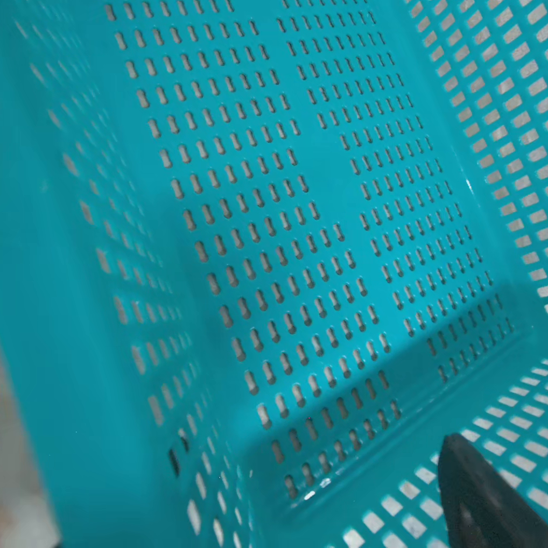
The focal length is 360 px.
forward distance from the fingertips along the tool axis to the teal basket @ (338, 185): 13.1 centimeters
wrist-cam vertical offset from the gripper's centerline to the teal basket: 2.2 centimeters up
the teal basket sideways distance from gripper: 1.3 centimeters right
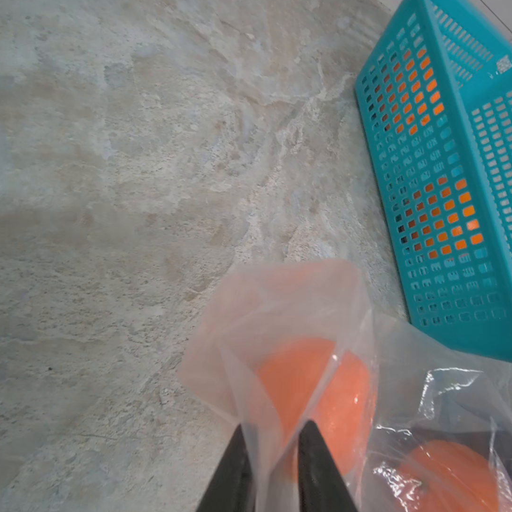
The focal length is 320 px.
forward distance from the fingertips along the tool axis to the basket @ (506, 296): 12.2 centimeters
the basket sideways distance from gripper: 16.0 centimeters right
